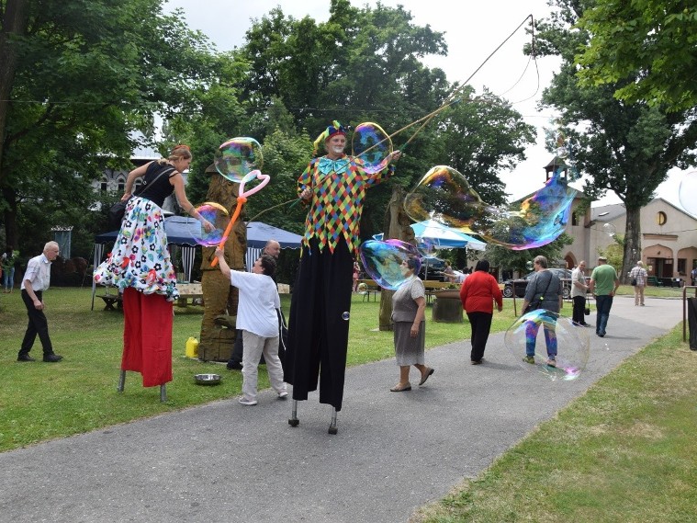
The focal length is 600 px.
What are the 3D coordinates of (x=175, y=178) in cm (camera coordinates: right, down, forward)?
(-179, -86, 629)

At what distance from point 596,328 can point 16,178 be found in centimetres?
1978

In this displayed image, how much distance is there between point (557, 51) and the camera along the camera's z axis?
3736 centimetres

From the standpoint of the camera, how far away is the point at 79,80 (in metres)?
15.6

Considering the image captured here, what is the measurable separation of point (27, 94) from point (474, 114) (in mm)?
32842

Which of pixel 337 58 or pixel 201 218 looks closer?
pixel 201 218

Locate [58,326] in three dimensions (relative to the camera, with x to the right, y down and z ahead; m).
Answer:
(-7.17, 1.61, 15.05)

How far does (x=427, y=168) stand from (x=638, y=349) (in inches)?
981

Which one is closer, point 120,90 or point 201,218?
point 201,218

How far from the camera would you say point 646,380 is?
28.4 ft

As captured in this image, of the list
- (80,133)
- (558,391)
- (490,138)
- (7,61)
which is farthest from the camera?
(490,138)

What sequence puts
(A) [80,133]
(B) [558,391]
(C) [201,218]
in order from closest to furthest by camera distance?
(C) [201,218], (B) [558,391], (A) [80,133]

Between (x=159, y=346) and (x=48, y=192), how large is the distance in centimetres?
3085

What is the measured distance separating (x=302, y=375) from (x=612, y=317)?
15970mm

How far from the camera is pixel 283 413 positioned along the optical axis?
645 centimetres

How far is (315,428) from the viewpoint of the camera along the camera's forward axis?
585 cm

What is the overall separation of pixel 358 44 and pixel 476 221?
3279 centimetres

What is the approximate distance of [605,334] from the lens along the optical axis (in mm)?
14243

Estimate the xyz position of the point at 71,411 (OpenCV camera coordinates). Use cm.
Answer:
(-282, 152, 619)

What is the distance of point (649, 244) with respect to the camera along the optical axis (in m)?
58.7

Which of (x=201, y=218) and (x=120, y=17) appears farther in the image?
(x=120, y=17)

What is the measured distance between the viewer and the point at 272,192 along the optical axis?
27656 mm

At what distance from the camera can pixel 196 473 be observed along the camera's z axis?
4.52 metres
